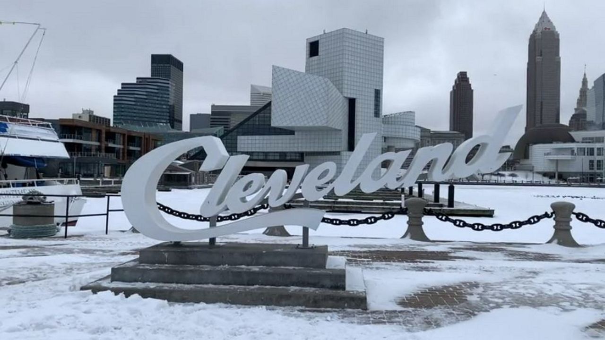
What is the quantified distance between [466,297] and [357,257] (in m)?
3.95

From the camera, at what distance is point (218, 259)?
834 centimetres

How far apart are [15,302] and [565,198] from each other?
160 ft

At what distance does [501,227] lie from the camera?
1423cm

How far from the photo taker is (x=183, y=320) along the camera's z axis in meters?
6.43

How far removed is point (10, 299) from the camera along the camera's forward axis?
24.0ft

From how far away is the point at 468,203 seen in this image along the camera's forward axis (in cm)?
3519

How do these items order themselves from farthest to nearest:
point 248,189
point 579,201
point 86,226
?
point 579,201
point 86,226
point 248,189

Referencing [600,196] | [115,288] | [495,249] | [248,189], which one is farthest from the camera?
[600,196]

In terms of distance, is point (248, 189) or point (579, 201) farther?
point (579, 201)

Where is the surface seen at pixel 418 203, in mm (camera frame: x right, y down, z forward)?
(3494, 1008, 14391)

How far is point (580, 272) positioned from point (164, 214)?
59.5 feet

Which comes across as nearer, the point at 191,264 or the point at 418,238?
the point at 191,264

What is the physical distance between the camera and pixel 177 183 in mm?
56531

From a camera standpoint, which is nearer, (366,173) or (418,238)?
(366,173)

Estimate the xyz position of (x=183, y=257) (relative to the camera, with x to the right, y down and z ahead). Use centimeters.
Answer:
(-209, 154, 835)

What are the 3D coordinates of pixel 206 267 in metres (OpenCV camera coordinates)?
(-1.64, 1.67, 8.15)

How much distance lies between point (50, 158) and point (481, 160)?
2738 cm

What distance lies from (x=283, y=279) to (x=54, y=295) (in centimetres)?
363

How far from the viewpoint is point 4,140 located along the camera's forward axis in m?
26.2

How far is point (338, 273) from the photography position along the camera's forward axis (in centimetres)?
774

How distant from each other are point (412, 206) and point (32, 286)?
1029 cm

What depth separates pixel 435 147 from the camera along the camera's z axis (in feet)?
34.0
